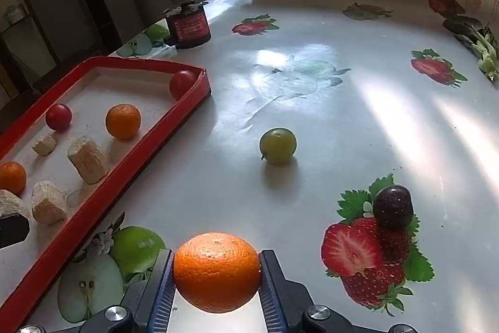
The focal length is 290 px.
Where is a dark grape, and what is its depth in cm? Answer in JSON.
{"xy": [392, 206], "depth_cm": 14.9}
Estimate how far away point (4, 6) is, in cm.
129.7
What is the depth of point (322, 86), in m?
0.267
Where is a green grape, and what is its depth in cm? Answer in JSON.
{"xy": [278, 146], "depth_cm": 20.4}
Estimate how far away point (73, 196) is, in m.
0.241
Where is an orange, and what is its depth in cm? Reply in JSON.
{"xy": [216, 273], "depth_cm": 10.3}
